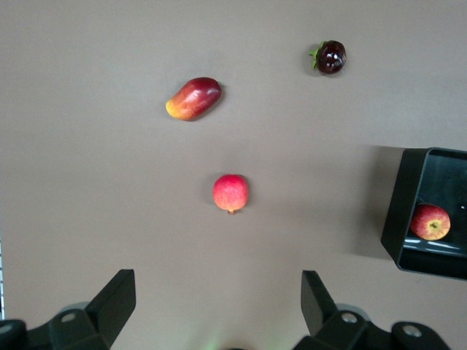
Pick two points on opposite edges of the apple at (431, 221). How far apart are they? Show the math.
Real size ≈ 7.2 cm
Edge pixels: (425, 240), (437, 206)
Apparent size = sqrt((437 - 425)^2 + (240 - 206)^2) = 36 px
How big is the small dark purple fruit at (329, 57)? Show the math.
Real size ≈ 5.7 cm
Edge pixels: (315, 57), (346, 57)
Apparent size = 346 - 315 = 31 px
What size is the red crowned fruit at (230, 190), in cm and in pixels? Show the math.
Real size ≈ 8.2 cm
Edge pixels: (230, 174), (230, 213)
Apparent size = 213 - 174 = 39 px
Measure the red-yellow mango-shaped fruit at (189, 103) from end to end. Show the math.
Real size ≈ 11.5 cm
Edge pixels: (174, 118), (215, 80)
Apparent size = sqrt((215 - 174)^2 + (118 - 80)^2) = 56 px
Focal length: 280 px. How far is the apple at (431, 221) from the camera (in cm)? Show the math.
Depth = focal length * real size / apparent size = 280 * 7.2 / 36 = 56.0 cm
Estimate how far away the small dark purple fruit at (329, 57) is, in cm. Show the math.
Depth = focal length * real size / apparent size = 280 * 5.7 / 31 = 51.5 cm
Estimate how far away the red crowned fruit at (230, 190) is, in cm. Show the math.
Depth = focal length * real size / apparent size = 280 * 8.2 / 39 = 58.9 cm
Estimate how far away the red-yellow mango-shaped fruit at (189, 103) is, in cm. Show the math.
Depth = focal length * real size / apparent size = 280 * 11.5 / 56 = 57.5 cm
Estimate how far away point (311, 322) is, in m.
0.131
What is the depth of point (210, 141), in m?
0.634
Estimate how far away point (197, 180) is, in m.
0.654
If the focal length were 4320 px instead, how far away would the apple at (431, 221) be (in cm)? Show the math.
Depth = focal length * real size / apparent size = 4320 * 7.2 / 36 = 864.0 cm
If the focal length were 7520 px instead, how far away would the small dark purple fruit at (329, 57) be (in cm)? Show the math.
Depth = focal length * real size / apparent size = 7520 * 5.7 / 31 = 1382.7 cm
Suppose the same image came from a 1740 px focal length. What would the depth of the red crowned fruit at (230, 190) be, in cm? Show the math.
Depth = focal length * real size / apparent size = 1740 * 8.2 / 39 = 365.8 cm
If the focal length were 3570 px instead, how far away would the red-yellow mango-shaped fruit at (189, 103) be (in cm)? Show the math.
Depth = focal length * real size / apparent size = 3570 * 11.5 / 56 = 733.1 cm
